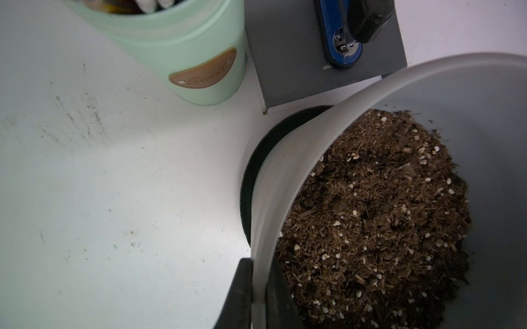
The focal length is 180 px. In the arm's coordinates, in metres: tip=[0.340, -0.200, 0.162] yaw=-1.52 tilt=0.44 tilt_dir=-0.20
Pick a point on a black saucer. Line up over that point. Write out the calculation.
Black saucer: pixel (250, 176)
Spot straight below the gripper: (260, 267)
Offset right in the image ≈ 0.004 m
Offset up in the image ≈ 0.027 m
Image right, in the arm's axes = (cos(yaw), sin(yaw)) = (cos(-1.52), sin(-1.52)) = (0.051, -0.999)
Image up, in the arm's axes = (-sin(yaw), cos(yaw)) = (0.999, 0.051)
Move = offset right × image right + offset up × image up = 0.004 × (0.051, -0.999) + 0.027 × (0.999, 0.051) = (0.027, -0.003) m
New position = tip + move = (0.340, -0.200) + (0.027, -0.003) = (0.367, -0.203) m
Distance to move = √(0.027² + (-0.003)²) = 0.027 m
Lined up already (within 0.02 m)? 0.027 ≥ 0.02, so no
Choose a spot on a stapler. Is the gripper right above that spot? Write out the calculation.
Stapler: pixel (342, 43)
Spot straight below the gripper: (260, 267)
Offset right in the image ≈ 0.097 m
Offset up in the image ≈ 0.162 m
Image right, in the arm's axes = (cos(yaw), sin(yaw)) = (cos(-1.52), sin(-1.52)) = (0.051, -0.999)
Image up, in the arm's axes = (-sin(yaw), cos(yaw)) = (0.999, 0.051)
Move = offset right × image right + offset up × image up = 0.097 × (0.051, -0.999) + 0.162 × (0.999, 0.051) = (0.167, -0.089) m
New position = tip + move = (0.340, -0.200) + (0.167, -0.089) = (0.507, -0.289) m
Distance to move = √(0.167² + (-0.089)²) = 0.189 m
Lined up (within 0.02 m)? 0.189 ≥ 0.02, so no
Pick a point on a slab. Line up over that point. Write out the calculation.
Slab: pixel (288, 57)
Spot straight below the gripper: (260, 267)
Offset right in the image ≈ 0.043 m
Offset up in the image ≈ 0.152 m
Image right, in the arm's axes = (cos(yaw), sin(yaw)) = (cos(-1.52), sin(-1.52)) = (0.051, -0.999)
Image up, in the arm's axes = (-sin(yaw), cos(yaw)) = (0.999, 0.051)
Move = offset right × image right + offset up × image up = 0.043 × (0.051, -0.999) + 0.152 × (0.999, 0.051) = (0.154, -0.035) m
New position = tip + move = (0.340, -0.200) + (0.154, -0.035) = (0.494, -0.235) m
Distance to move = √(0.154² + (-0.035)²) = 0.158 m
Lined up already (within 0.02 m)? 0.158 ≥ 0.02, so no
